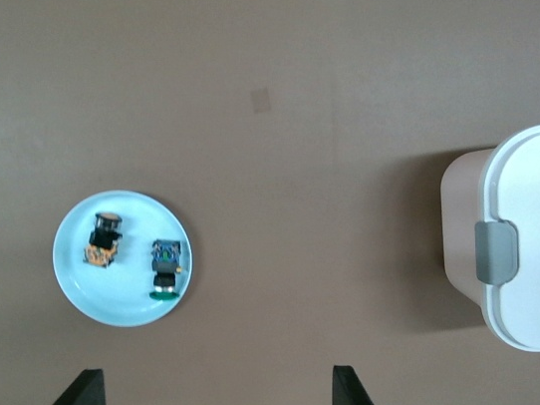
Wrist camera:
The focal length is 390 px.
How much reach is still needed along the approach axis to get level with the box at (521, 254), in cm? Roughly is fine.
Roughly 22 centimetres
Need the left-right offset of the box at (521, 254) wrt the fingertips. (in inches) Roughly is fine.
11 inches to the right
